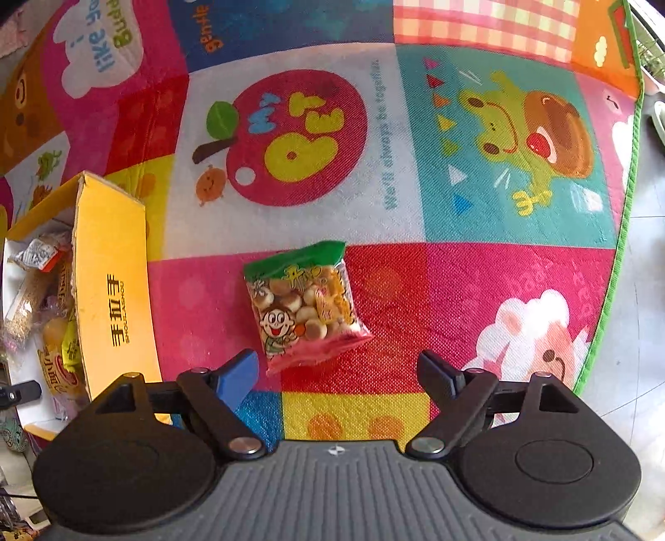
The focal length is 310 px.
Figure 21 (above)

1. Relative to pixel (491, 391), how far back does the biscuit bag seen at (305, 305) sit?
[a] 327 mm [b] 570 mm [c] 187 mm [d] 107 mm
d
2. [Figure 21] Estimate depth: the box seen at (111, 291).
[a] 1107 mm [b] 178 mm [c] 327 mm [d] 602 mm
b
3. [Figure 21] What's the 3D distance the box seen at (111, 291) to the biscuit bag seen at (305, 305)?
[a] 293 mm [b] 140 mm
b
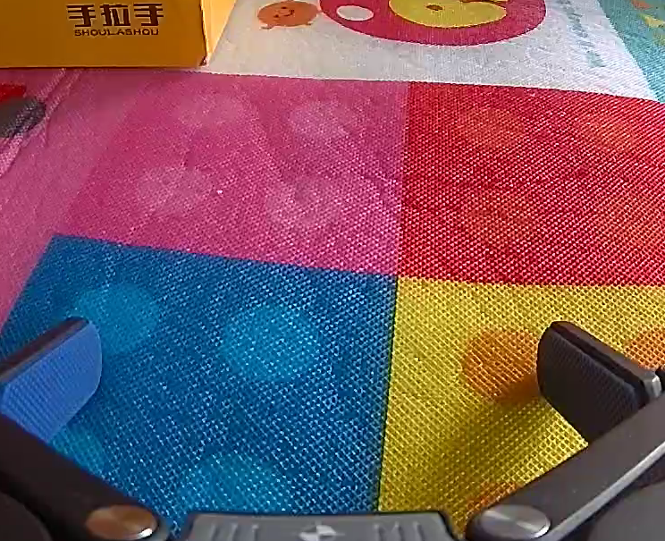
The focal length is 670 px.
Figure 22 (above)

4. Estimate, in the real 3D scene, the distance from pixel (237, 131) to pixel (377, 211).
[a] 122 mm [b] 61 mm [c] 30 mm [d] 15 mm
b
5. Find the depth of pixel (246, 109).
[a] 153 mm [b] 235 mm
b
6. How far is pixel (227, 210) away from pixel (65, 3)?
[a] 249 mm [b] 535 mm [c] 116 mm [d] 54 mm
c
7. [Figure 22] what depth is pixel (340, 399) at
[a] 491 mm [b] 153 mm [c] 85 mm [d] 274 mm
b
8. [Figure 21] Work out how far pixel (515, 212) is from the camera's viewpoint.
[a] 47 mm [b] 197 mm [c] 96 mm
b
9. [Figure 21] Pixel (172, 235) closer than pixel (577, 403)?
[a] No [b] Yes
a
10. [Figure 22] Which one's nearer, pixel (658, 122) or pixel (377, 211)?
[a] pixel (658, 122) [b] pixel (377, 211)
b
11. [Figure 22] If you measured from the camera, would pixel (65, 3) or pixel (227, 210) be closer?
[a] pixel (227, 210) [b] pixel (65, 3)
a
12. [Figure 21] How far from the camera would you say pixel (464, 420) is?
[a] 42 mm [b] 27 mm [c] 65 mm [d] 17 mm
c
